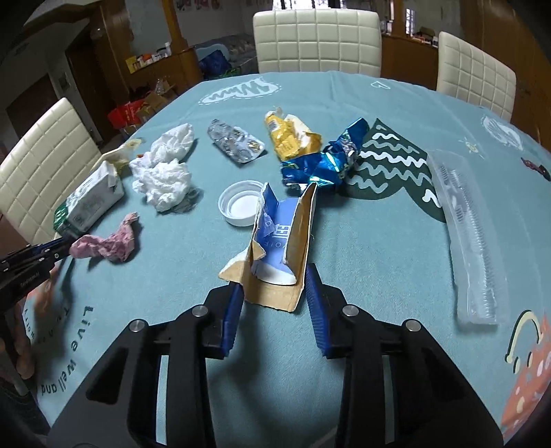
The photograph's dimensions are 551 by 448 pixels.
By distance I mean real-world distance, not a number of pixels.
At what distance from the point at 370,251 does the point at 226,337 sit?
108 mm

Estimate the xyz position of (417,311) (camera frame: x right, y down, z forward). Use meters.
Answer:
(0.090, 0.057, 0.103)

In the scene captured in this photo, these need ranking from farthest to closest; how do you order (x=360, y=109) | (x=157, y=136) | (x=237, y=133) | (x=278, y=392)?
(x=157, y=136) > (x=360, y=109) > (x=237, y=133) > (x=278, y=392)

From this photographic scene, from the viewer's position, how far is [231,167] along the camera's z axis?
0.208m

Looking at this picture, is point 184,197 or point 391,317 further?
point 184,197

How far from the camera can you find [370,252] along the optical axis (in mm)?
134

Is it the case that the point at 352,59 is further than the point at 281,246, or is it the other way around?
the point at 352,59

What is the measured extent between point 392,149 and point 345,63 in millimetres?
511

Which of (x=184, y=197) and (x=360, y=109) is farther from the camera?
(x=360, y=109)

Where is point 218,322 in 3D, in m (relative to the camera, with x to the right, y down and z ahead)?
(-0.022, 0.039, 0.074)

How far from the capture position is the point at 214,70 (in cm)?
207.2

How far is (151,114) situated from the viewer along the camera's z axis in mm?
1830

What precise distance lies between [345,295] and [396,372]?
66mm

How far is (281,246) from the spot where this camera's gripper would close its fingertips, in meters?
0.022

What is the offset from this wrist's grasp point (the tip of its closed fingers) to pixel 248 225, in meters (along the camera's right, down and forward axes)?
(-0.022, -0.034, 0.031)

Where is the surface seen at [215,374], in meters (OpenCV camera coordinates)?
(-0.035, 0.090, 0.097)

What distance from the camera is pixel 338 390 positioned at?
0.085 m

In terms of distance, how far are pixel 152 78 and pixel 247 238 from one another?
101.91 inches

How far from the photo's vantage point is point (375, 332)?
0.064 metres

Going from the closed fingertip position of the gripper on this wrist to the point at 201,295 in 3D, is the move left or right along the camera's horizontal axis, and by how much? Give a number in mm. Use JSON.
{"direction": "left", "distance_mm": 51}

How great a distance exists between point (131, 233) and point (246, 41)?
546.3cm

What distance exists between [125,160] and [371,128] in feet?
1.059

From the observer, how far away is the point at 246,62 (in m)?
2.632

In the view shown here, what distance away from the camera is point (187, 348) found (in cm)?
5.7

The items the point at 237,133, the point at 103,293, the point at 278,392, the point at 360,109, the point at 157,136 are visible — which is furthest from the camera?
the point at 157,136

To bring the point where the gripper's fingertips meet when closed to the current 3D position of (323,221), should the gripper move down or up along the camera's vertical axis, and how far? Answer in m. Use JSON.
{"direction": "up", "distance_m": 0.036}

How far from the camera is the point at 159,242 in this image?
0.161m
